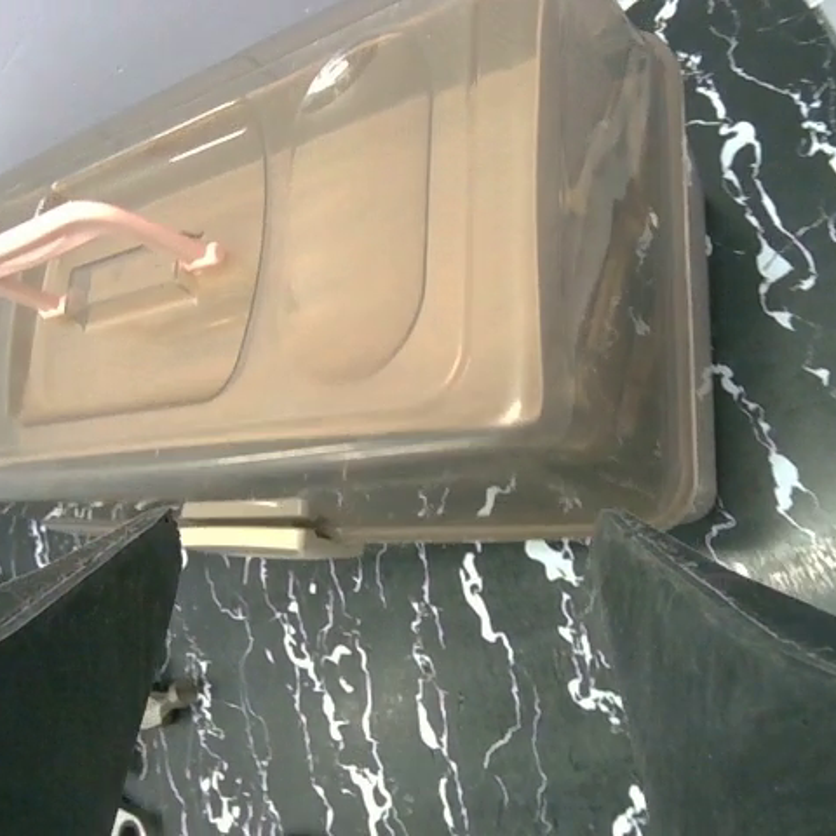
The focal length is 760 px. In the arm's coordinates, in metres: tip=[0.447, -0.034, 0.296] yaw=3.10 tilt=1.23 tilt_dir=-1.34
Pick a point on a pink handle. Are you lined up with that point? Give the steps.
Pink handle: at (75, 222)
Going straight down, the gripper lands at: (713, 580)
Error right in the image ≈ -0.147 m
Error up in the image ≈ 0.124 m
Image right, in the arm's axes = (cos(yaw), sin(yaw)) = (cos(3.10), sin(3.10)) = (-0.999, 0.042)
Image up, in the arm's axes = (-sin(yaw), cos(yaw)) = (-0.042, -0.999)
Move = error right × image right + error up × image up = -0.147 × (-0.999, 0.042) + 0.124 × (-0.042, -0.999) = (0.142, -0.130) m
New position = tip + move = (0.447, -0.034) + (0.142, -0.130) = (0.589, -0.164) m
Distance to move = √(0.142² + (-0.130)²) = 0.193 m
Lined up (within 0.02 m)? 0.193 ≥ 0.02, so no
